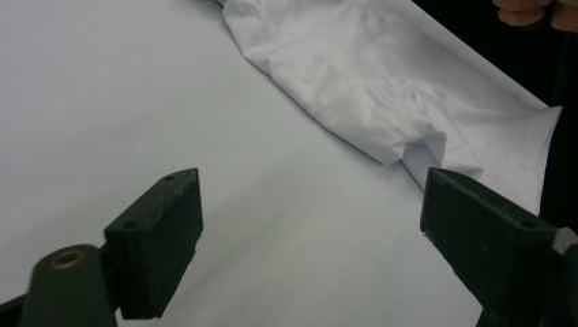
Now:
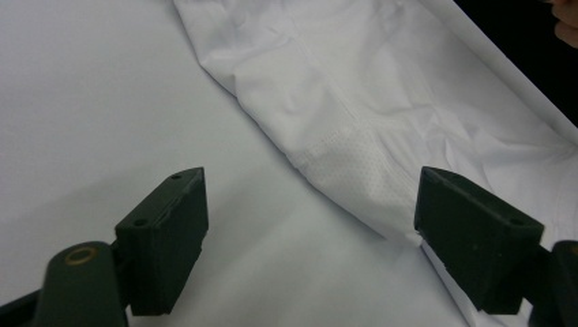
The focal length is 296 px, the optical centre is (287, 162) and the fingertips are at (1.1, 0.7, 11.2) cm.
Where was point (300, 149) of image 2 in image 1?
[315, 102]
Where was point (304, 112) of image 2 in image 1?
[316, 79]
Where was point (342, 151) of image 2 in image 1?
[343, 100]
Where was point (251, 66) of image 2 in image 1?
[278, 53]
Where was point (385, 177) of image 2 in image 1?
[373, 113]
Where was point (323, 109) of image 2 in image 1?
[328, 77]
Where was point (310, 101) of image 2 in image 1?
[319, 72]
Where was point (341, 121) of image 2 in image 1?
[341, 82]
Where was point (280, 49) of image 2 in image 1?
[296, 44]
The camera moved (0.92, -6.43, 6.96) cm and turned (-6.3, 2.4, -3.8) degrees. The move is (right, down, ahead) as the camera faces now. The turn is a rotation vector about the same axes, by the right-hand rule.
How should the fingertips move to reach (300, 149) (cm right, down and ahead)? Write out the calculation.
Same point in image 1: (315, 102)
Lens distortion: small
Corrected for the turn = (315, 102) rotated by (6.3, -2.4, 3.8) degrees = (308, 69)
Disparity in y = 69 - 149 = -80 px
Pixels from centre = 69 - 162 = -93 px
Depth = (focal length * move down - pixels from centre * move ahead) / disparity = (296 * (-6.43) - (-93) * 6.96) / (-80) = (-1903.28 - (-647.28)) / (-80) = -1256 / (-80) = 15.7 cm
Right of the camera = (x - centre x) * depth / focal length = (300 - 287) * 15.7 / 296 = 0.7 cm
Down from the camera = (y - centre y) * depth / focal length = (149 - 162) * 15.7 / 296 = -0.7 cm
Offset = (right, down, depth) - fingertips = (0.7, -0.7, 15.7) - (1.1, 0.7, 11.2) = (-0.4, -1.4, 4.5) cm
Between the fingers? no
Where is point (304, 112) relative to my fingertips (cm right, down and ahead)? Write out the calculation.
Same point in image 1: (316, 79)
Lens distortion: small
Corrected for the turn = (316, 79) rotated by (6.3, -2.4, 3.8) degrees = (311, 45)
Disparity in y = 45 - 112 = -67 px
Pixels from centre = 45 - 162 = -117 px
Depth = (focal length * move down - pixels from centre * move ahead) / disparity = (296 * (-6.43) - (-117) * 6.96) / (-67) = (-1903.28 - (-814.32)) / (-67) = -1088.96 / (-67) = 16.3 cm
Right of the camera = (x - centre x) * depth / focal length = (304 - 287) * 16.3 / 296 = 0.9 cm
Down from the camera = (y - centre y) * depth / focal length = (112 - 162) * 16.3 / 296 = -2.8 cm
Offset = (right, down, depth) - fingertips = (0.9, -2.8, 16.3) - (1.1, 0.7, 11.2) = (-0.2, -3.5, 5.1) cm
Between the fingers? no
